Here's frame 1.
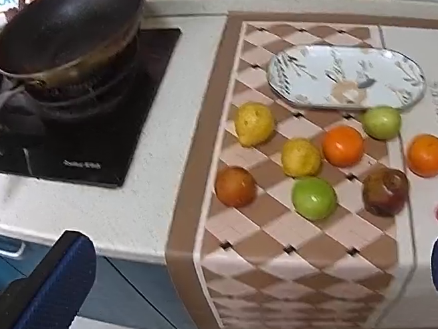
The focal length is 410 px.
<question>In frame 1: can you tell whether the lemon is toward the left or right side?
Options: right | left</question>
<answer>right</answer>
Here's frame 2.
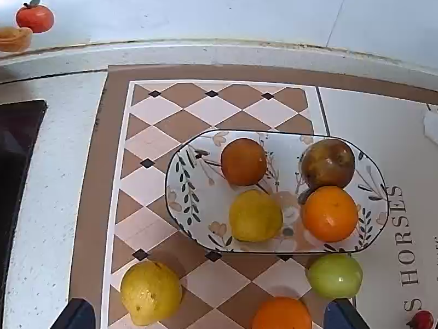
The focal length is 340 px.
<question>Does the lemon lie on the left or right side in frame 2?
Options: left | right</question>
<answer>left</answer>
